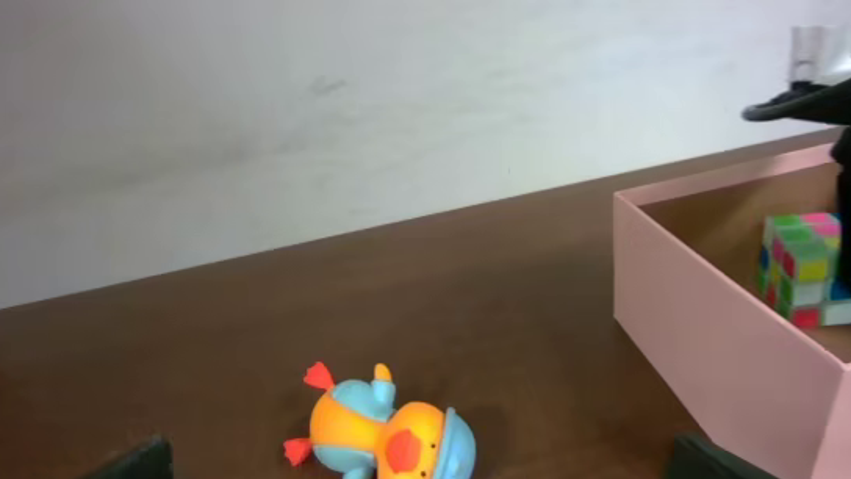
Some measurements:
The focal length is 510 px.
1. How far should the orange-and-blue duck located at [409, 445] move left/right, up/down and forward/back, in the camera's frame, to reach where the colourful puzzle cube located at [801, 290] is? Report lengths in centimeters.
right 24.4 cm, up 8.1 cm, forward 4.5 cm
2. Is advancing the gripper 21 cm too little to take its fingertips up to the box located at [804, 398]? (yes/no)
no
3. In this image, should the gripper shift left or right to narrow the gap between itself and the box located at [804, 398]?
right
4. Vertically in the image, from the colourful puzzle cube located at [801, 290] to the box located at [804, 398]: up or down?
down
